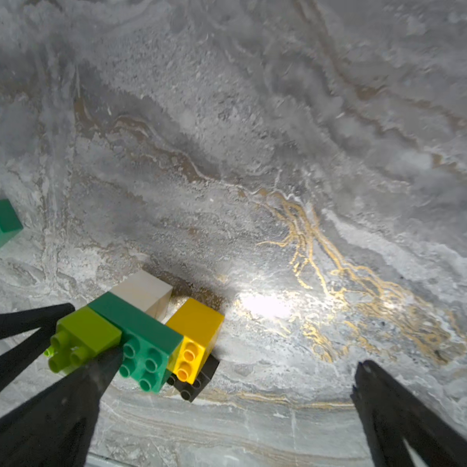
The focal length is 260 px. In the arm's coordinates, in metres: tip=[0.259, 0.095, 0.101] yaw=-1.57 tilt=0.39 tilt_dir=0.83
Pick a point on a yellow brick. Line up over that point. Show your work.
Yellow brick: pixel (195, 320)
Where the gripper would land: (273, 277)
Gap right in the picture ~ -0.052 m
Gap up in the picture ~ -0.029 m
Picture right, in the arm's axes = (cos(yaw), sin(yaw)) = (cos(-1.57), sin(-1.57)) = (0.001, -1.000)
Picture up, in the arm's axes = (-sin(yaw), cos(yaw)) = (1.000, 0.001)
Move = gap right * picture right + gap up * picture up = -0.052 * (0.001, -1.000) + (-0.029) * (1.000, 0.001) = (-0.029, 0.052) m
New position = tip + move = (0.259, 0.095) + (-0.029, 0.052) = (0.230, 0.147) m
Length of the move = sqrt((-0.029)**2 + 0.052**2) = 0.060 m
Already lined up (within 0.02 m)? 0.060 >= 0.02, so no
